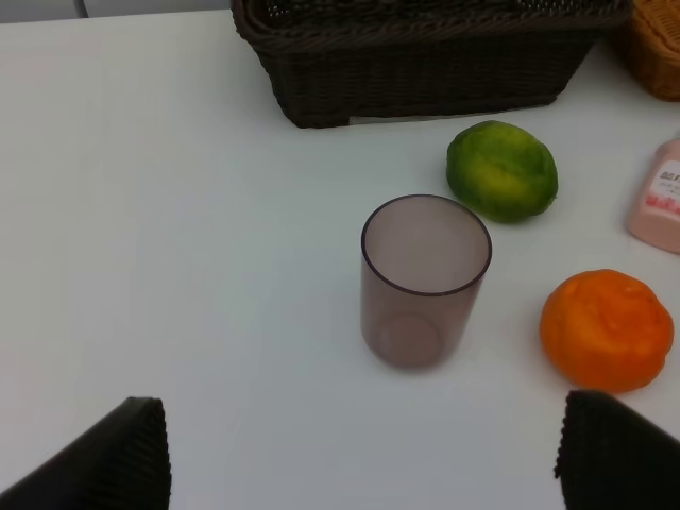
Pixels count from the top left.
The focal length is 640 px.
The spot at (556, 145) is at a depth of 20.3 in.
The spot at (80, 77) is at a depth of 21.6 in.
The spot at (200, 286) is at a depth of 16.6 in.
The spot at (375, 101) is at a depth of 19.6 in.
